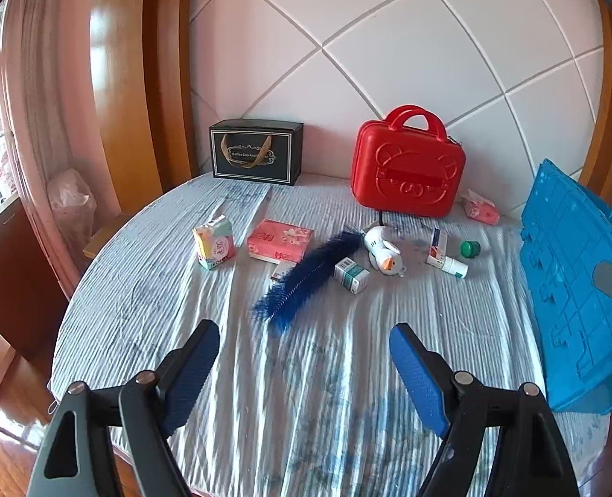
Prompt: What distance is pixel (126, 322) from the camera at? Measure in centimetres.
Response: 38.2 centimetres.

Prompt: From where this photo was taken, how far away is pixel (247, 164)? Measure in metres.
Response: 0.763 metres.

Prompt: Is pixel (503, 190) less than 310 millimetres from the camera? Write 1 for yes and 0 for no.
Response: 0

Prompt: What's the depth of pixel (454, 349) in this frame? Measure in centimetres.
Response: 38.6 centimetres.

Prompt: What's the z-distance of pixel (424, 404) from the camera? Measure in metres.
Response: 0.074 metres.

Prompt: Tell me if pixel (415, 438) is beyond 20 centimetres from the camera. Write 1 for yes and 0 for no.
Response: 1

